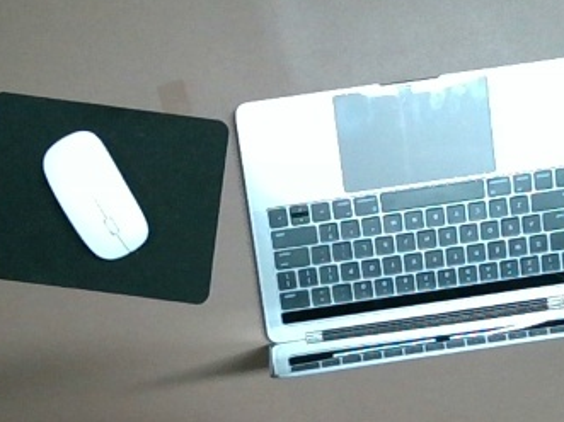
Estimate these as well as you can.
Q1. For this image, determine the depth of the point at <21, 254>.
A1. 57.6 cm

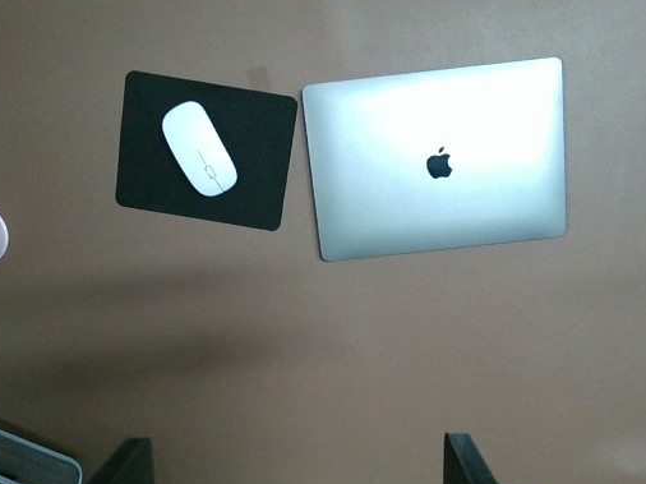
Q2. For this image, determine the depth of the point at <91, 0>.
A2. 58.3 cm

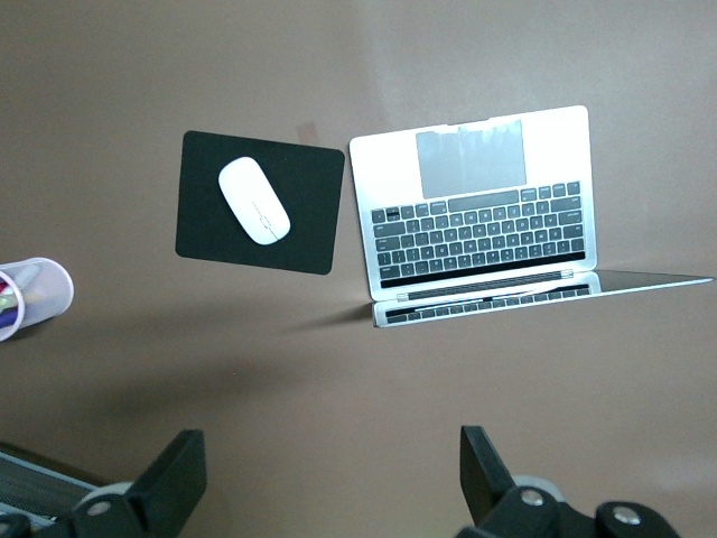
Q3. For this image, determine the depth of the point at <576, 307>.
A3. 58.8 cm

